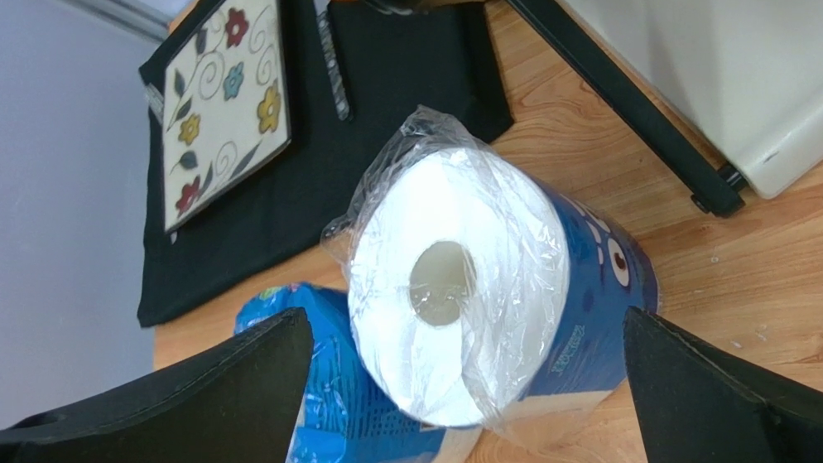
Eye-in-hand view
fingertips to the blue-wrapped paper towel roll at <368, 454>: 117 millimeters
